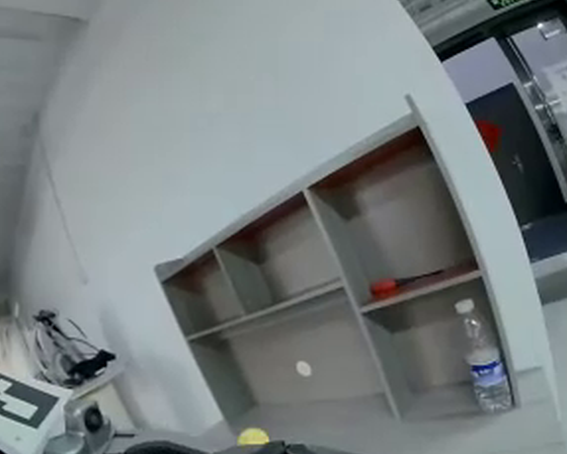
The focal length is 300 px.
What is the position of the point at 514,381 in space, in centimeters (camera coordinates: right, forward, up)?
(41.4, 39.8, -25.5)

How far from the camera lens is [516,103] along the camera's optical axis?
2.707 m

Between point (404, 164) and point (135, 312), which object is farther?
point (135, 312)

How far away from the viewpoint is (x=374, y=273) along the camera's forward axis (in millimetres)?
661

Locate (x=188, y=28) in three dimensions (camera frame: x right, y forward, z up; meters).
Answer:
(-0.304, 0.911, 0.661)

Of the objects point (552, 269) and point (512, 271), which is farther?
point (552, 269)

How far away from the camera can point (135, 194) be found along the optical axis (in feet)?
3.812

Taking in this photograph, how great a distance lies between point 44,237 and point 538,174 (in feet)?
15.544

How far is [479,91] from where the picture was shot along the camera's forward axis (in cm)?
277.6

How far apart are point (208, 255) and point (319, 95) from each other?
0.514 meters

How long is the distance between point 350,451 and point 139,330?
117.3 centimetres

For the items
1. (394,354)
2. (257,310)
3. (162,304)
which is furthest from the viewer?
(162,304)

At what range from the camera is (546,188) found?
8.977ft

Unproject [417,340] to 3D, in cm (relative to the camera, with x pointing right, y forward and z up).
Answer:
(31.3, 61.5, -25.2)

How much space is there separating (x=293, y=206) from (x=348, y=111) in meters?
0.251

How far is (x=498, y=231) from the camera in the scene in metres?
0.515

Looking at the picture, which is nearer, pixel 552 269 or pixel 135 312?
pixel 135 312

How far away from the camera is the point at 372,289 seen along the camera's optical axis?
0.629 metres

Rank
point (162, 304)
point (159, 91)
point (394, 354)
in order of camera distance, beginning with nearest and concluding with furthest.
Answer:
point (394, 354), point (159, 91), point (162, 304)

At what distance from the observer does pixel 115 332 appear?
1457mm

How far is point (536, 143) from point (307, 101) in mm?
3380

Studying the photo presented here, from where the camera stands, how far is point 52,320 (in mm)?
1275

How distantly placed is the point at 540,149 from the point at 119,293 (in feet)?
13.173
